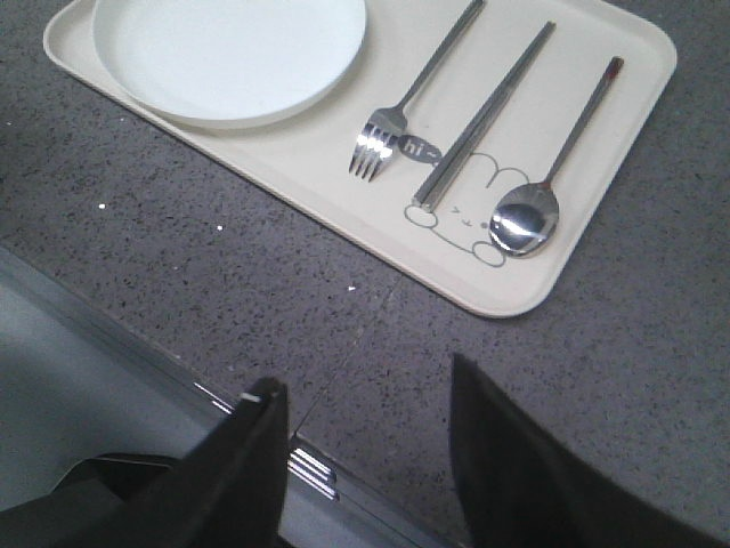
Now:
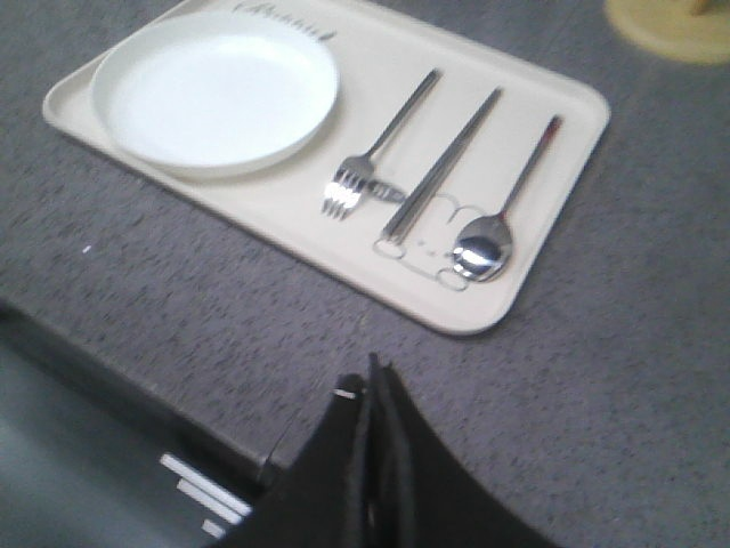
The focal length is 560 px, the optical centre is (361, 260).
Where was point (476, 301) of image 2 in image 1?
[514, 280]
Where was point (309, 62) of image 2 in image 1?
out of view
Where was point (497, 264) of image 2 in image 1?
[540, 237]
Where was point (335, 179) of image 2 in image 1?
[364, 134]
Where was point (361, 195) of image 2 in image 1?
[391, 153]
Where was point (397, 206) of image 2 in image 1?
[431, 166]
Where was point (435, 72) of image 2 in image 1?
[479, 0]
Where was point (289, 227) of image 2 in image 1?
[314, 188]
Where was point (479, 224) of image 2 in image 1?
[522, 191]
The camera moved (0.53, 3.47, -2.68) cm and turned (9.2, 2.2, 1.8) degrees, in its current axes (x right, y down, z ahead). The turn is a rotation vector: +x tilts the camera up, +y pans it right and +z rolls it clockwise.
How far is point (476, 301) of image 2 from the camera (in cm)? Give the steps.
Same point in image 1: (514, 280)
Lens distortion: small
Corrected for the turn = (514, 280) rotated by (-9.2, -2.2, -1.8) degrees = (496, 366)
Shift in y = 366 - 301 = 65 px
Pixels from centre = 366 - 260 = 106 px
Depth = (focal length * move down - pixels from centre * move ahead) / shift = (560 * 3.47 - 106 * (-2.68)) / 65 = (1943.2 - (-284.08)) / 65 = 2227.28 / 65 = 34.3 cm
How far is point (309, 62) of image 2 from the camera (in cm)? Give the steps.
Same point in image 1: out of view, so can't triangulate
Estimated depth ~ 46.3 cm
